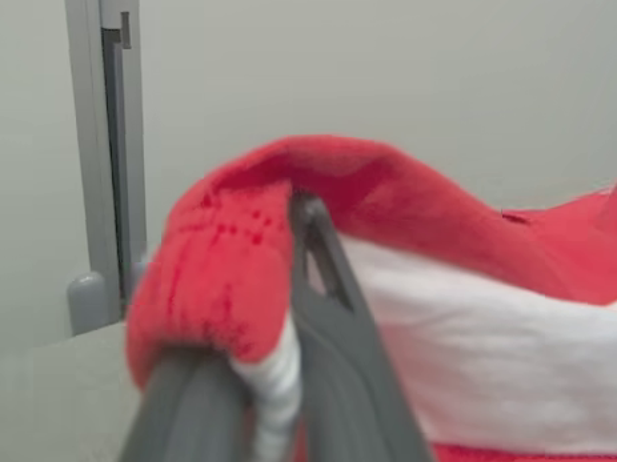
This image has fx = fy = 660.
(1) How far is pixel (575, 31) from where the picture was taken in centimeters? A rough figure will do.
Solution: 91 cm.
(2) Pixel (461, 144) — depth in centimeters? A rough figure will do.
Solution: It's about 89 cm away.
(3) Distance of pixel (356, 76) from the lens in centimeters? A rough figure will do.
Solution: Around 74 cm.
